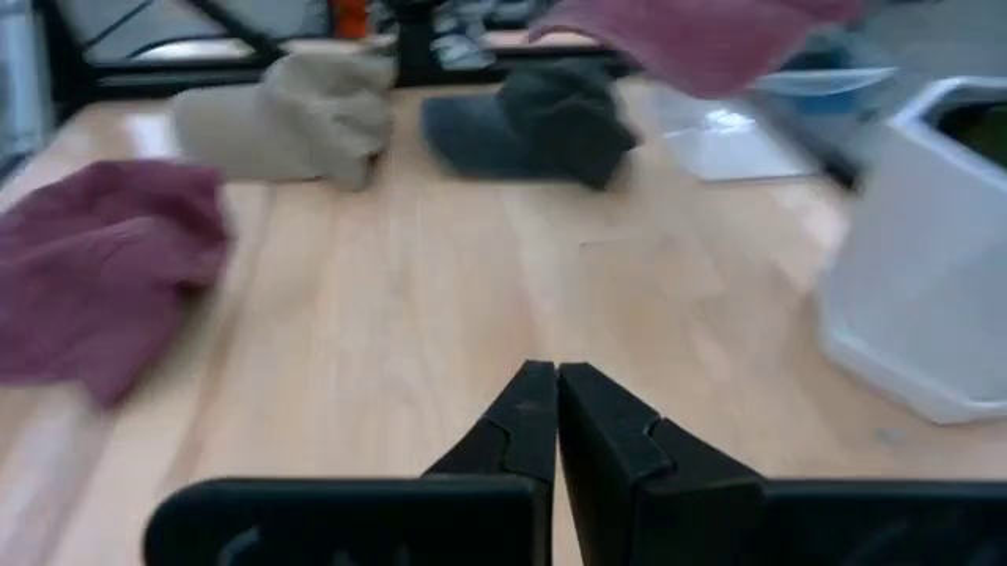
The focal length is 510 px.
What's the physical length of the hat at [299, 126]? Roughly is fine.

Along its longest axis, the hat at [299, 126] measures 0.18 m.

